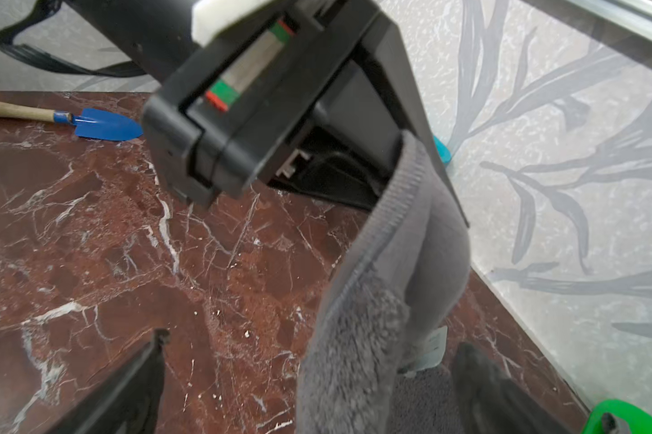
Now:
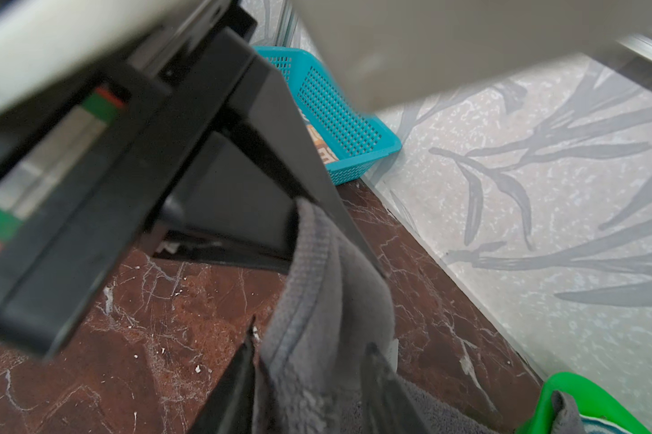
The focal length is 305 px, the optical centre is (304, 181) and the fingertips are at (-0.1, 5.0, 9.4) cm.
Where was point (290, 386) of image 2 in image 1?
[374, 283]
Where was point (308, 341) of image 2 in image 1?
[392, 250]
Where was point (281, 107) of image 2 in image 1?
[397, 53]
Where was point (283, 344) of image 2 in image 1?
[371, 248]
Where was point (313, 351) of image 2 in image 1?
[396, 259]
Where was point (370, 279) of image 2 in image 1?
[453, 216]
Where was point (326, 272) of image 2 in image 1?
[417, 193]
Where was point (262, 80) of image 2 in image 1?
[385, 31]
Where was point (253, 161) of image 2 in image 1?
[376, 91]
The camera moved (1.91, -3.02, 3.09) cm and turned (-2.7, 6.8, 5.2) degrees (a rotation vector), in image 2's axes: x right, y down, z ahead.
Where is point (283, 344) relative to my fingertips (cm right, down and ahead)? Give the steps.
In image 1: (371, 248)
Lens distortion: small
Without the rotation = (371, 248) rotated by (2.7, -6.8, -5.2) degrees = (338, 227)
Disparity in y = 227 - 344 = -117 px
Pixels from centre = 227 - 181 = 46 px
Depth = (focal length * move down - pixels from centre * move ahead) / disparity = (305 * (-3.02) - 46 * 3.09) / (-117) = (-921.1 - 142.14) / (-117) = -1063.24 / (-117) = 9.1 cm
Right of the camera ≈ -0.6 cm
Down from the camera ≈ 4.5 cm
Offset = (right, down, depth) - fingertips = (-0.6, 4.5, 9.1) - (-0.1, 5.0, 9.4) = (-0.5, -0.5, -0.3) cm
Between the fingers? yes
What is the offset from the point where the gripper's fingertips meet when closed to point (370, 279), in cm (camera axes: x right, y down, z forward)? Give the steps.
In image 1: (453, 216)
Lens distortion: small
Without the rotation = (453, 216) rotated by (2.7, -6.8, -5.2) degrees = (412, 189)
Disparity in y = 189 - 279 = -90 px
Pixels from centre = 189 - 181 = 8 px
Depth = (focal length * move down - pixels from centre * move ahead) / disparity = (305 * (-3.02) - 8 * 3.09) / (-90) = (-921.1 - 24.72) / (-90) = -945.82 / (-90) = 10.5 cm
Right of the camera ≈ 2.3 cm
Down from the camera ≈ 3.2 cm
Offset = (right, down, depth) - fingertips = (2.3, 3.2, 10.5) - (-0.1, 5.0, 9.4) = (2.4, -1.8, 1.1) cm
Between the fingers? no
